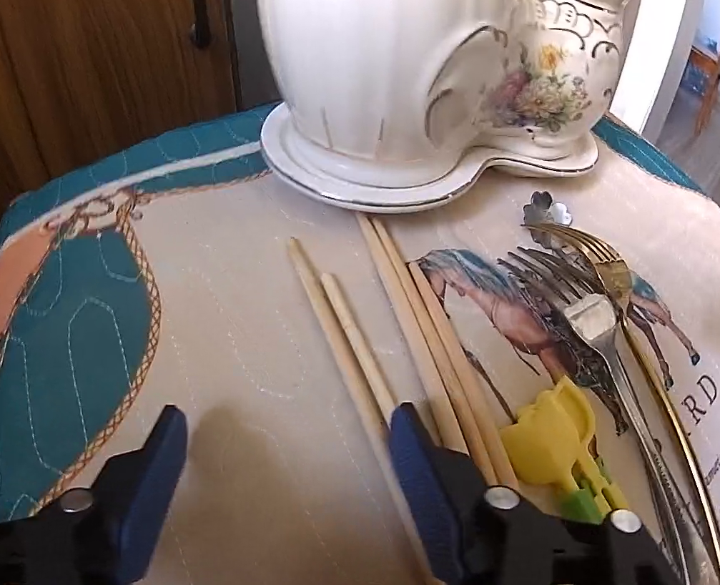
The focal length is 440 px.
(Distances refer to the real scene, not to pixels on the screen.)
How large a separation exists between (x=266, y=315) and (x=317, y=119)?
0.245 feet

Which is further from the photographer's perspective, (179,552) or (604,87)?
(604,87)

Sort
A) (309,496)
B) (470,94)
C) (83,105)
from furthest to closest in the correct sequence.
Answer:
(83,105) → (470,94) → (309,496)

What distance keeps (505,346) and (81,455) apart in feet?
0.495

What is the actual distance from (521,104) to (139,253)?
17.1 centimetres

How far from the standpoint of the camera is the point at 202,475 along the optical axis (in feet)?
0.380

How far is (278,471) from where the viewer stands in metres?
0.120

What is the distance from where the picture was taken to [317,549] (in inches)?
4.22

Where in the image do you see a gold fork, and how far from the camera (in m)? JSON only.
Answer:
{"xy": [613, 275], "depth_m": 0.158}

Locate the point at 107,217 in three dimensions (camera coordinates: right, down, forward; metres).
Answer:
(-0.110, -0.034, 0.170)

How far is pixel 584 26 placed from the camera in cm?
13.9

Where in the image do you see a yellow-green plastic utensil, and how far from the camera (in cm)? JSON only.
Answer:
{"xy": [555, 433], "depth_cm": 12.7}

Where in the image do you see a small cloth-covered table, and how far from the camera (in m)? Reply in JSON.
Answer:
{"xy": [219, 340], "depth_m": 0.145}

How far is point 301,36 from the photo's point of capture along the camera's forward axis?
124 mm

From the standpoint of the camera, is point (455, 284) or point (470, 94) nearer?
point (470, 94)

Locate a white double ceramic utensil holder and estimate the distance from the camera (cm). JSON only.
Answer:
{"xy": [384, 18], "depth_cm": 11.1}

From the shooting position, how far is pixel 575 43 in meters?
0.143

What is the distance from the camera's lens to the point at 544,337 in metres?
0.160

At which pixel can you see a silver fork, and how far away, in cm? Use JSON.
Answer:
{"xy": [598, 332], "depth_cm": 14.6}

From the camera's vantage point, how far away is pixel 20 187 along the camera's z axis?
28.9 cm

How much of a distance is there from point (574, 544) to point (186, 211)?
0.599 feet

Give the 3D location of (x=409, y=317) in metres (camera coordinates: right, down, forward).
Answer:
(0.018, 0.009, 0.156)
